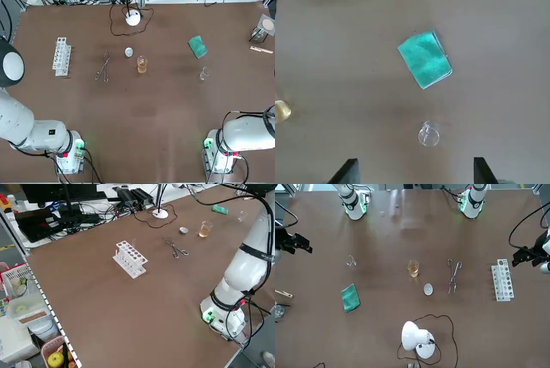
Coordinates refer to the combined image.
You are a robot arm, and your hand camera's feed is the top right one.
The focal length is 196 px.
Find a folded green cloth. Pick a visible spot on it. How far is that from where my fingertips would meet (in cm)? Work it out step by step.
Where the fingertips would meet: at (418, 158), depth ≈ 15.6 cm
Folded green cloth: at (424, 59), depth ≈ 57.2 cm
Ahead = object depth − fingertip depth = 57.2 − 15.6 = 41.6 cm
Right of the fingertips ≈ -0.5 cm
Down from the fingertips ≈ -14.3 cm
Total distance = √(ahead² + right² + down²) = √(41.6² + (-0.5)² + (-14.3)²) = 44.0 cm
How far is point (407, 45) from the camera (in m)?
0.562
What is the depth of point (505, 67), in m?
0.571
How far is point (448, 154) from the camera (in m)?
0.640
